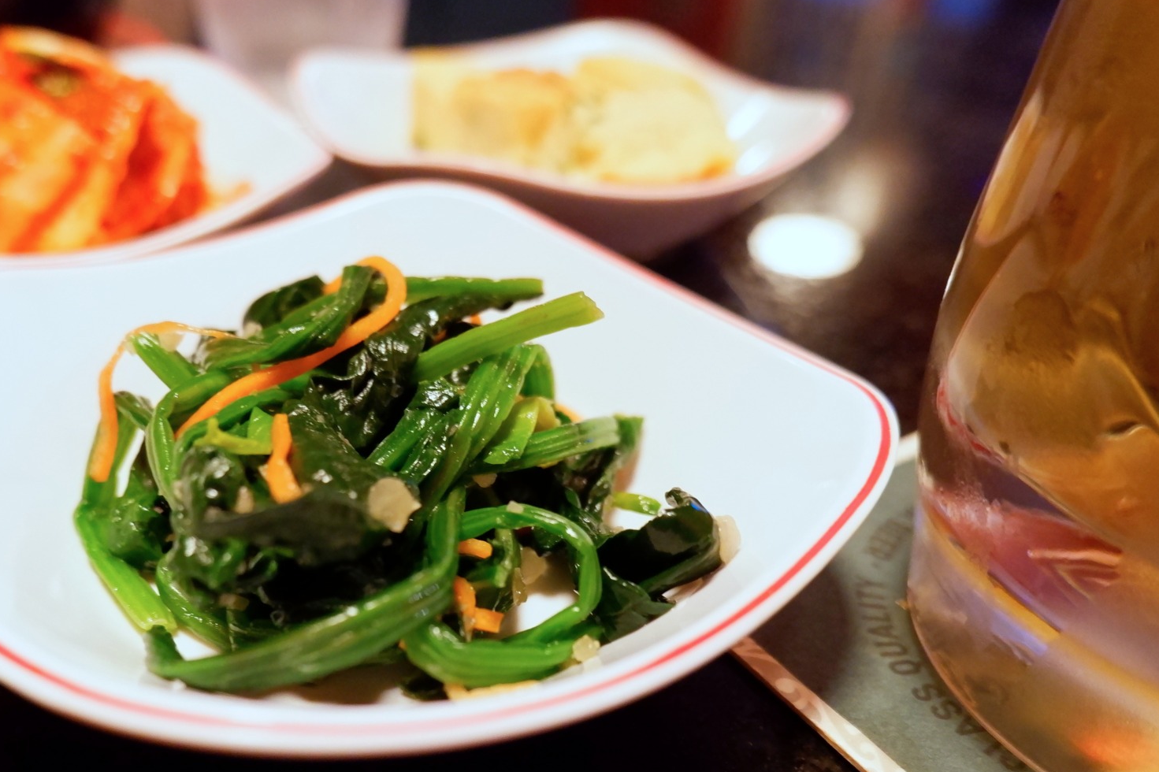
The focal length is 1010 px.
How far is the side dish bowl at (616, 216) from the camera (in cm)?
26.6
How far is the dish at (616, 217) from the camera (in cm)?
26.6
